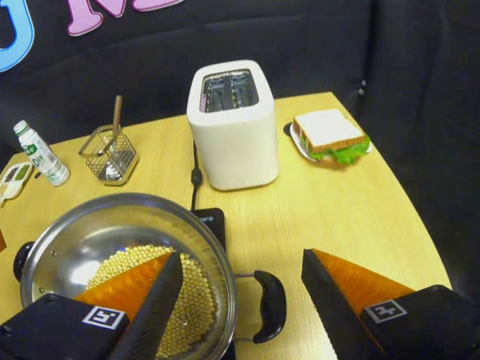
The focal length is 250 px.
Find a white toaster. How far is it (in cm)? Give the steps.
Location: (233, 125)
Edges: (191, 132), (276, 119)
Span in pixels = √((276 − 191)² + (132 − 119)²) = 86 px
Real span ≈ 11.5 cm
Distance from the camera = focal length × real span / span in pixels = 250 × 11.5 / 86 = 33.4 cm
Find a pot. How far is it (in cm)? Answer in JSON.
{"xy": [107, 243], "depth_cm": 23.8}
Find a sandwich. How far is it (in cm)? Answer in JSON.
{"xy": [332, 138], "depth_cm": 39.3}
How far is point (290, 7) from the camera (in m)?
0.61
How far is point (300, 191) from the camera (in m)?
0.39
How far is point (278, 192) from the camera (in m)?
0.39
